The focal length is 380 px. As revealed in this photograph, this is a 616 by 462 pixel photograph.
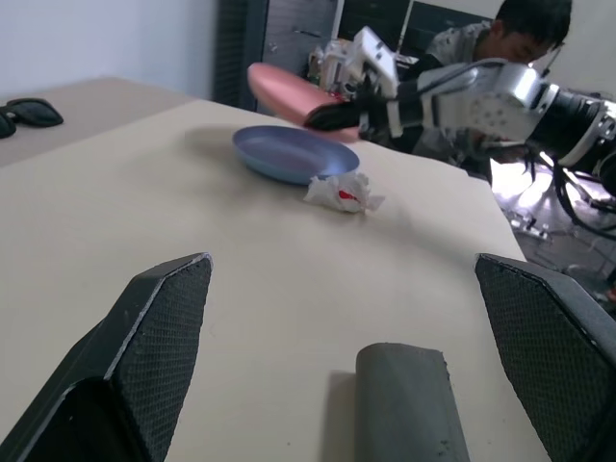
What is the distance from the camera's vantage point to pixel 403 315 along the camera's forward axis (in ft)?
1.059

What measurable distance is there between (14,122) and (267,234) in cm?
41.1

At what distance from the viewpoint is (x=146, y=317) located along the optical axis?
0.066 m

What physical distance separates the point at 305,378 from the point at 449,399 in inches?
3.51

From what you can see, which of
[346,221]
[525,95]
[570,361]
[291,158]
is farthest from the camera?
[291,158]

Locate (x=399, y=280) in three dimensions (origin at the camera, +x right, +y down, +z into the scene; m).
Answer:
(0.087, 0.046, 0.366)

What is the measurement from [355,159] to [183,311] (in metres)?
0.519

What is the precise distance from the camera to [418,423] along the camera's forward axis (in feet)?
0.656

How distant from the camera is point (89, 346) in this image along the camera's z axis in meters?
0.060

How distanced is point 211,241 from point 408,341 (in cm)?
20.0

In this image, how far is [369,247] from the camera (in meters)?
0.409

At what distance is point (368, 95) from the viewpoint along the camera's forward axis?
1.423 feet

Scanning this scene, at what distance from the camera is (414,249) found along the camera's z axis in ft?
1.385

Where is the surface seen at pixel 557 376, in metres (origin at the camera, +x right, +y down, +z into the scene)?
(0.045, 0.026, 0.068)

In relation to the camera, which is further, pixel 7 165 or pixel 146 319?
pixel 7 165

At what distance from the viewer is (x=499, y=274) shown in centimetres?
8.5

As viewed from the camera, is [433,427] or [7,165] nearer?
[433,427]

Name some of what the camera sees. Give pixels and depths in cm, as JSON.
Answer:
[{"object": "light blue plate", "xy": [288, 155], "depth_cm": 58.2}]
